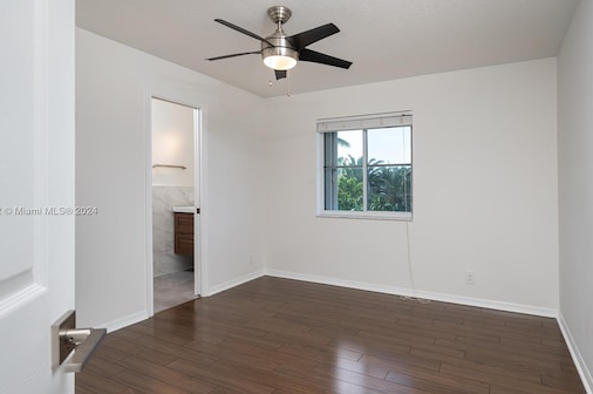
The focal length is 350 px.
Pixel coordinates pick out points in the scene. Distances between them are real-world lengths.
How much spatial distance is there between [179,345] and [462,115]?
3538mm

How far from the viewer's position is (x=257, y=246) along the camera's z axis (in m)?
5.03

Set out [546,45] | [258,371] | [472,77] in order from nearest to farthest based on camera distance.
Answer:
1. [258,371]
2. [546,45]
3. [472,77]

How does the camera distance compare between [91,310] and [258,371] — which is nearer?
[258,371]

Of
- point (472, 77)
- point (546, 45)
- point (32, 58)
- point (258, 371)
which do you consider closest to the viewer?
point (32, 58)

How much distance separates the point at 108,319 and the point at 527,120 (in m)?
4.37

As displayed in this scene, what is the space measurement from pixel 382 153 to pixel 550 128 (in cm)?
178

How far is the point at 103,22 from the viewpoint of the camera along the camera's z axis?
292 centimetres

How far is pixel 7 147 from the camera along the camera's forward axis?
453mm

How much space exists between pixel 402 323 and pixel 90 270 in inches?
109

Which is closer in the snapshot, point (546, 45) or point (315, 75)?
point (546, 45)

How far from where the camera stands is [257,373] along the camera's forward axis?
7.78 ft

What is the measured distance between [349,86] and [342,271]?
2.35 metres

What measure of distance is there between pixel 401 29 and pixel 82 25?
8.27 feet

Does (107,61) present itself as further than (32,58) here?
Yes

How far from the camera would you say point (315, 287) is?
14.6 ft

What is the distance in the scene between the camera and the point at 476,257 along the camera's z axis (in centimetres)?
362

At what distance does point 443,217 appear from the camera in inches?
150

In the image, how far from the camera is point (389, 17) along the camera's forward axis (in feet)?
8.68

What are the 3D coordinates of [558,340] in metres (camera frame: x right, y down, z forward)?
(2.16, 1.18, 2.70)

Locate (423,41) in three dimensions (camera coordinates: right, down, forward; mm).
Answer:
(1118, -1351, 3059)

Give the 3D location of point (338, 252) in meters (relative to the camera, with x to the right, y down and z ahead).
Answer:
(0.56, 0.73, 4.55)

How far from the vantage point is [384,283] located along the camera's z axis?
4174 mm
